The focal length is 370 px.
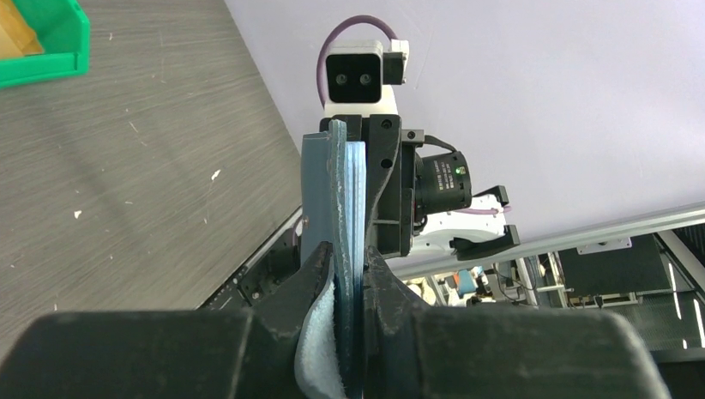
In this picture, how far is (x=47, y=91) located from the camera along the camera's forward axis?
1.420 feet

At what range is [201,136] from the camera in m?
0.628

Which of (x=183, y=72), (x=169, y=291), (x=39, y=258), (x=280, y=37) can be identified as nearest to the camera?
(x=39, y=258)

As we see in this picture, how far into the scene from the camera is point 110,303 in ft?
1.409

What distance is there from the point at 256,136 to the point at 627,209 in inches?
30.55

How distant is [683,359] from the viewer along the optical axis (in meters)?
3.854

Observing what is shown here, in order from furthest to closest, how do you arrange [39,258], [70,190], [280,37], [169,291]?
[280,37] → [169,291] → [70,190] → [39,258]

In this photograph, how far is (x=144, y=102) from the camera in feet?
1.793

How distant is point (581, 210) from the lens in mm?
782

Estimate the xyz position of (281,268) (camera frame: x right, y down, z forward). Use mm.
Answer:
(-128, 124, 667)

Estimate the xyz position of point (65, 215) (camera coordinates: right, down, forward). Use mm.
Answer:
(-325, 18, 413)

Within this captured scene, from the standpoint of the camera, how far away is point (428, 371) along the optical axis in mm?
32

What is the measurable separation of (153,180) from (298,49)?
448 mm

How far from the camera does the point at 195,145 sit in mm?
612

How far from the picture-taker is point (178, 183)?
22.10 inches

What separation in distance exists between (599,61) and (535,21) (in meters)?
0.137

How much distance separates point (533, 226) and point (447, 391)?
2.919 ft

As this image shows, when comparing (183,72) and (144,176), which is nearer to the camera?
(144,176)

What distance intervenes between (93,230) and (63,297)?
0.081m

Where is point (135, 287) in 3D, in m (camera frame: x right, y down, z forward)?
(-0.273, 0.110, 0.460)

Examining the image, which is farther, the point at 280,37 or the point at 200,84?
the point at 280,37

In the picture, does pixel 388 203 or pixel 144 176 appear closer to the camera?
pixel 388 203

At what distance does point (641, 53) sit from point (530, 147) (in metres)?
0.233
